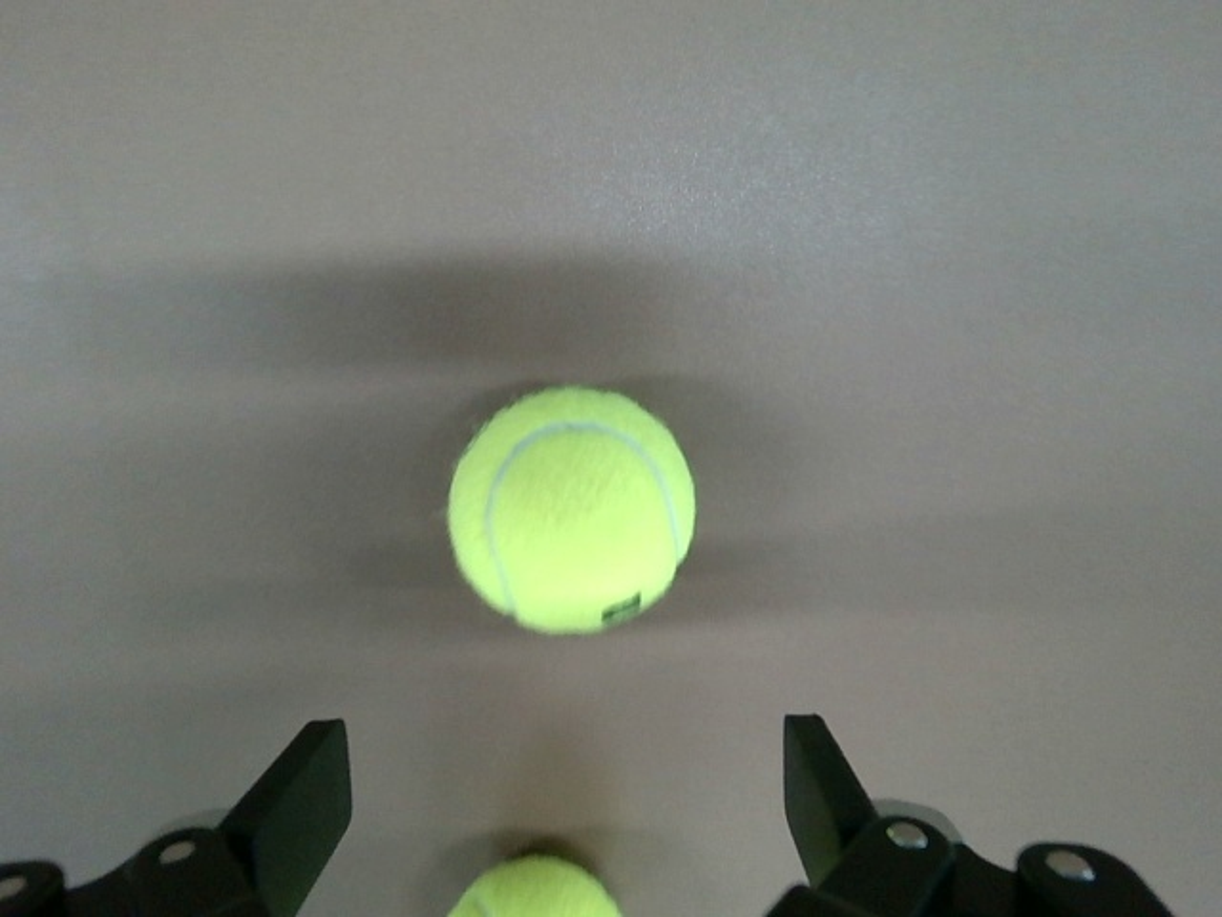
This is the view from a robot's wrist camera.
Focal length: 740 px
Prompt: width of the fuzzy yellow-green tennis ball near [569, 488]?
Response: 6.5 centimeters

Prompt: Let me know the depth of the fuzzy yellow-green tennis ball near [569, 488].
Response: 18.3 centimeters

